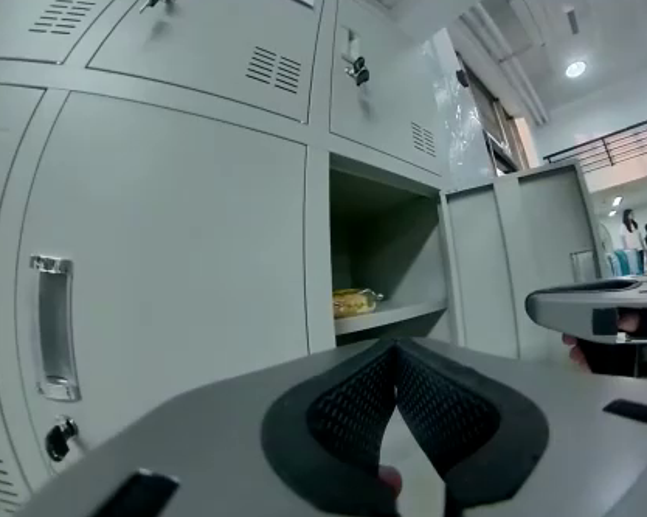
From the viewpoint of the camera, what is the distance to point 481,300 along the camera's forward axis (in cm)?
33.8

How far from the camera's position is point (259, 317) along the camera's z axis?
0.22 meters

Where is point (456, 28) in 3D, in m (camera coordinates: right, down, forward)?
(1.849, -3.616, 2.205)

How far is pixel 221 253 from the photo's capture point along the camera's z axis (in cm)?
20.9

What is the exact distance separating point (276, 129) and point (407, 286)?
0.43 meters

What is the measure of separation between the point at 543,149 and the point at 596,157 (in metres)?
1.40

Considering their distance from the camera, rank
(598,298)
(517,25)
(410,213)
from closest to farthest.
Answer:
(598,298), (410,213), (517,25)

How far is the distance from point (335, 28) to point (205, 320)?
0.47 m

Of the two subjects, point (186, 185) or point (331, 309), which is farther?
point (331, 309)

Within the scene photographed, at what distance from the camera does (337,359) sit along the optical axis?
0.09m

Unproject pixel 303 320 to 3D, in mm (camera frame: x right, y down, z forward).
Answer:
(-21, 61, 236)

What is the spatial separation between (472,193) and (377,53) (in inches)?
13.30

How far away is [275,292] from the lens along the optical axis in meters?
0.23

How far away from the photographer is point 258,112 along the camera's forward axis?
23.5cm

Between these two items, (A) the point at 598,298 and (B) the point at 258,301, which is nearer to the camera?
(A) the point at 598,298

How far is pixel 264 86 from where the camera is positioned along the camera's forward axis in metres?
0.24

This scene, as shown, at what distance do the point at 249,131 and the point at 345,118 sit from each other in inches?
5.46

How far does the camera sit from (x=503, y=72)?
284.7 cm

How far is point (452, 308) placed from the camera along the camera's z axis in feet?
1.22

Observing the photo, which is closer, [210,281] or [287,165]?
[210,281]

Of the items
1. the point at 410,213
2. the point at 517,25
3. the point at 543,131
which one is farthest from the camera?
the point at 543,131

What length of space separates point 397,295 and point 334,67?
19.71 inches

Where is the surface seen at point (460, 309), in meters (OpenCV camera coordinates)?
(0.229, 0.096, 0.357)
